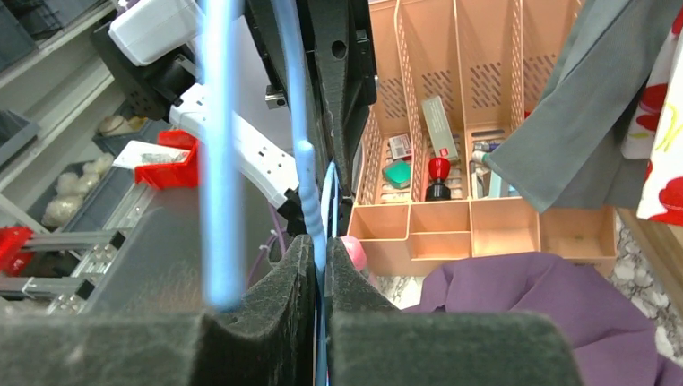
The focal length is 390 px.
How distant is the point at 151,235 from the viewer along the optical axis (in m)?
0.791

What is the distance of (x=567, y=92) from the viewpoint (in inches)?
11.84

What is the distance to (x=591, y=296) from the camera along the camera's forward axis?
1.409 feet

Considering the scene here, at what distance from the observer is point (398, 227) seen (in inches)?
22.45

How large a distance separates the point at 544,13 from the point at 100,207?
2.170m

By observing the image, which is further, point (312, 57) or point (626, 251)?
point (626, 251)

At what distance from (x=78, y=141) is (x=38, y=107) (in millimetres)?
330

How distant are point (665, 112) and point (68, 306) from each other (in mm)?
895

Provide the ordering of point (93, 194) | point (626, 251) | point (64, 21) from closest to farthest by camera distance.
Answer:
point (626, 251)
point (64, 21)
point (93, 194)

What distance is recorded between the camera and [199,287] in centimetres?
66.0

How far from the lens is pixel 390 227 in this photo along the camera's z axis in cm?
57.5

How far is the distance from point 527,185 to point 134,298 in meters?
0.658

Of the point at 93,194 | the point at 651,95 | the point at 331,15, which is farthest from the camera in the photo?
the point at 93,194

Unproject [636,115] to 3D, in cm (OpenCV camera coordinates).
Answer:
(24.1, -6.4, 31.7)

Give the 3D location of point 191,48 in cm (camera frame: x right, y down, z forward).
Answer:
(-20.4, -19.6, 52.3)

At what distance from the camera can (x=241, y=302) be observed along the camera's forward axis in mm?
82

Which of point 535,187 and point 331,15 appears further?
point 535,187

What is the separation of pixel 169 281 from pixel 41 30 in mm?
1812

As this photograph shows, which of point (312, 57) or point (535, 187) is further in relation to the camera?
point (535, 187)

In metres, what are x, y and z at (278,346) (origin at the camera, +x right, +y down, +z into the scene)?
(-0.010, 0.023, 0.059)

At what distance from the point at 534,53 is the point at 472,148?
0.180 m

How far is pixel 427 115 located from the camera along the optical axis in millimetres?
667

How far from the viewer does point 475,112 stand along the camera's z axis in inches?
27.91
